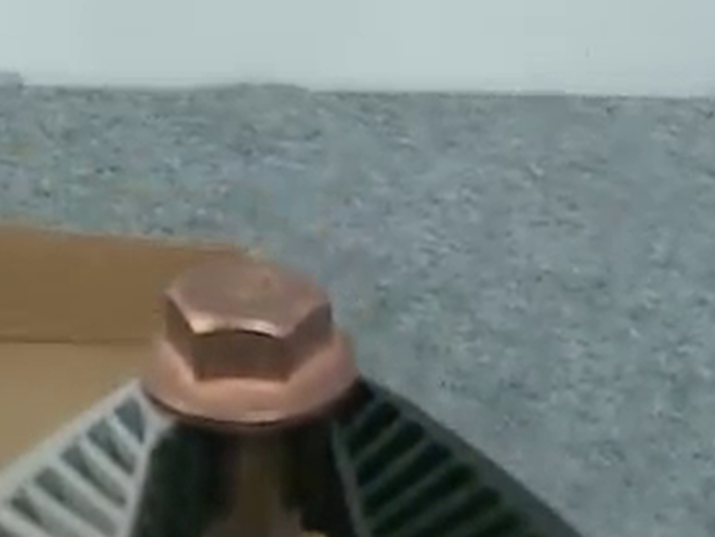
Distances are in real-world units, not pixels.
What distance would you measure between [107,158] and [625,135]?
28.5 cm

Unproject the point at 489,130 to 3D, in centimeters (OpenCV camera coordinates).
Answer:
(6.8, -7.1, 59.9)

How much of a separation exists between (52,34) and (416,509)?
48.3 cm

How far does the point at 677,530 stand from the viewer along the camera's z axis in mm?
414

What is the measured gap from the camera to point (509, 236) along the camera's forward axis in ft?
1.744

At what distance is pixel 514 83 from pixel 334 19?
130 millimetres

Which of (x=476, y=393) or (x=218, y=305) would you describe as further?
(x=476, y=393)

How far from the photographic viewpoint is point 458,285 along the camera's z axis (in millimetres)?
495

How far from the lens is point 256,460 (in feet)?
0.377

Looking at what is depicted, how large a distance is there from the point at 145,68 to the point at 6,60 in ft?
0.219

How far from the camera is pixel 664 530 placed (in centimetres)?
41.2

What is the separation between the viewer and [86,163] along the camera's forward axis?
1.632 feet

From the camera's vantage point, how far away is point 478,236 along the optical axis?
0.525 metres

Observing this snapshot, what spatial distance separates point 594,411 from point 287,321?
1.187 feet

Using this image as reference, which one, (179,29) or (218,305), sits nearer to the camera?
(218,305)

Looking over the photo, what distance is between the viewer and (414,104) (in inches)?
23.61

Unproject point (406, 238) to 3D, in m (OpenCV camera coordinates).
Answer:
(0.022, -0.013, 0.511)

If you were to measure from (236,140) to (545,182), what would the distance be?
0.507 feet

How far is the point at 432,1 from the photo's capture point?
60.8cm

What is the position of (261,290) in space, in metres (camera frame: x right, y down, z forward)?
(-0.009, 0.002, 0.112)
